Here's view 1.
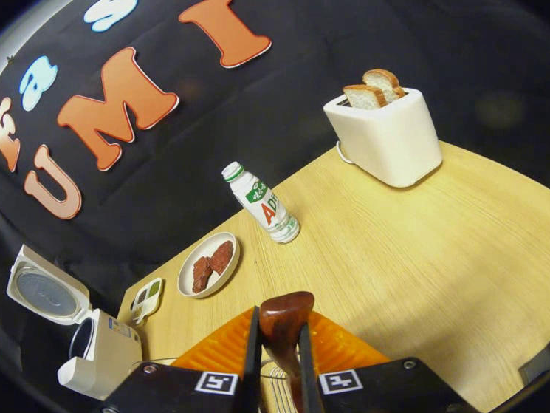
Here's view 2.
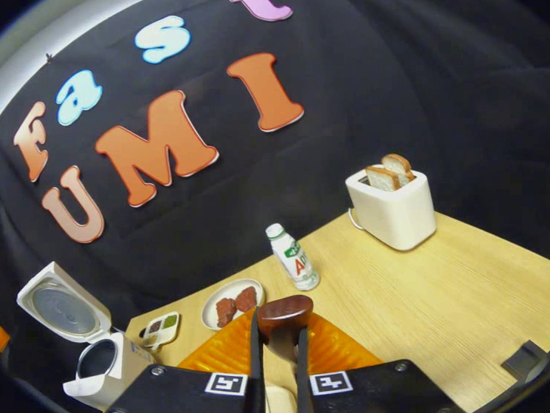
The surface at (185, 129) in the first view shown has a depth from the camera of 0.63 meters.
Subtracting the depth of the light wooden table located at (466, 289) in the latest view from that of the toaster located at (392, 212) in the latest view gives 0.14 meters.
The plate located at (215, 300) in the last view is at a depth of 0.64 meters.
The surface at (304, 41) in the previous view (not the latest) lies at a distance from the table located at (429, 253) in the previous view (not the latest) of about 0.71 meters.
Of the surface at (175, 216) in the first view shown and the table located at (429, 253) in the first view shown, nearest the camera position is the table located at (429, 253) in the first view shown.
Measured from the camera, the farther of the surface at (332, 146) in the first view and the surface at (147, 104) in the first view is the surface at (332, 146) in the first view.
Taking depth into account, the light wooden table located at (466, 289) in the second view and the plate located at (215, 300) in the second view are 0.64 meters apart.
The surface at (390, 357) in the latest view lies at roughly 0.26 meters from the camera.
